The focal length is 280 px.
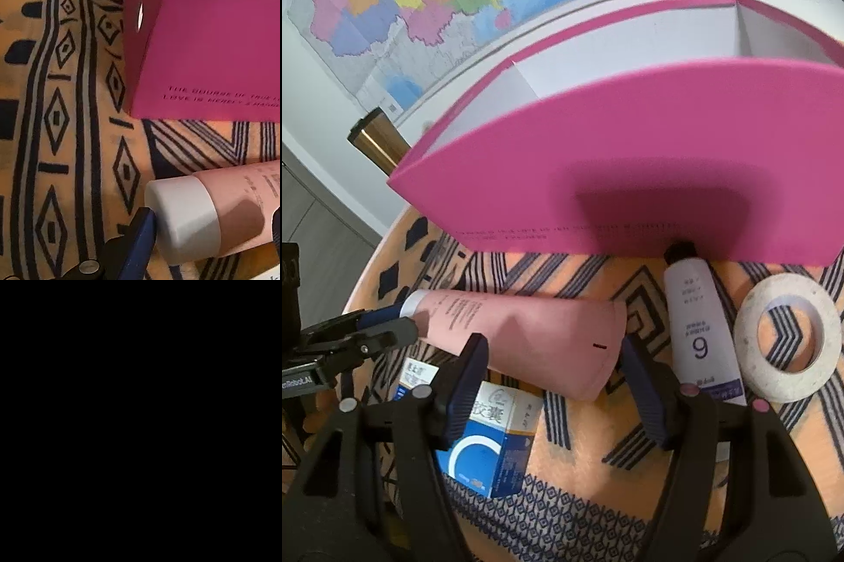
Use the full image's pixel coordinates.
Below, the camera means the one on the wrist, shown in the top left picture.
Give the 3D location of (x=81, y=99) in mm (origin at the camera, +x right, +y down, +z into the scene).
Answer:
(-40, -27, 182)

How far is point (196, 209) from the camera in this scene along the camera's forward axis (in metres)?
0.115

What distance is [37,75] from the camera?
0.189 m

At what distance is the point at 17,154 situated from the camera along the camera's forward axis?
152 millimetres

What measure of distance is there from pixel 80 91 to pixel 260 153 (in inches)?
5.19

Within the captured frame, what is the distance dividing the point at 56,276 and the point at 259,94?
0.526 ft

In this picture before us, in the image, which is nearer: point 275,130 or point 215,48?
point 215,48

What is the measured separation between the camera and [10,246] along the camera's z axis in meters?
0.123

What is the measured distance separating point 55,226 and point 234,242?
89 millimetres

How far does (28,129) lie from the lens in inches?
6.41

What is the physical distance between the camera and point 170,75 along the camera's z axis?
0.490ft

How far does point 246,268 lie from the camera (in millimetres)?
134

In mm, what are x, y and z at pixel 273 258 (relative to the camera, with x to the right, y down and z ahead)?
(74, 71, 138)

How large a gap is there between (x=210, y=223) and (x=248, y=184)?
3.0cm

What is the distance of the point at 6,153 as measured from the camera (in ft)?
0.497

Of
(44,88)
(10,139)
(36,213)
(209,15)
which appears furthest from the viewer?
(44,88)

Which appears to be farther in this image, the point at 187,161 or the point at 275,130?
the point at 275,130

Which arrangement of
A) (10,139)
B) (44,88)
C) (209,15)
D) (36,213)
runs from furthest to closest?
1. (44,88)
2. (10,139)
3. (36,213)
4. (209,15)

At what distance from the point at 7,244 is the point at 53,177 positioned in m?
0.045

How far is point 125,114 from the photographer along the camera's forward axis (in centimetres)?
18.2

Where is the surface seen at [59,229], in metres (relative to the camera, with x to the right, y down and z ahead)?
(-0.042, 0.044, 0.133)

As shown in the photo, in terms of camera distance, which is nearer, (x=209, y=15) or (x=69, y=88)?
(x=209, y=15)

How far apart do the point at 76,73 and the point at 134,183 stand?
0.306 ft
